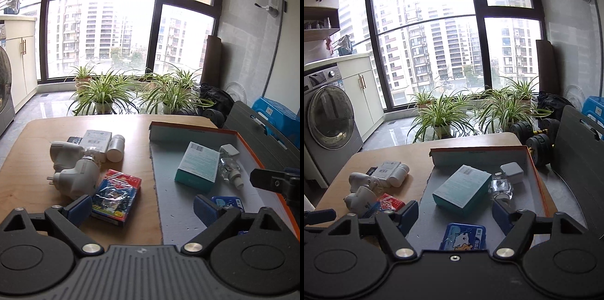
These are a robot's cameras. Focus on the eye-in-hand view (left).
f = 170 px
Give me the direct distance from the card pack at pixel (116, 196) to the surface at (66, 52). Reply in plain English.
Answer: approx 1845 millimeters
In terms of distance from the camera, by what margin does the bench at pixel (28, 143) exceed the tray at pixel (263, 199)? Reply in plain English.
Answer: Roughly 54 millimeters.
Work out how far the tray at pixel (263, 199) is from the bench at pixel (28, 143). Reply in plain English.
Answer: Just about 536 millimeters.
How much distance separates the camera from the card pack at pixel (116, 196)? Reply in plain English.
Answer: Estimated at 241 millimeters.
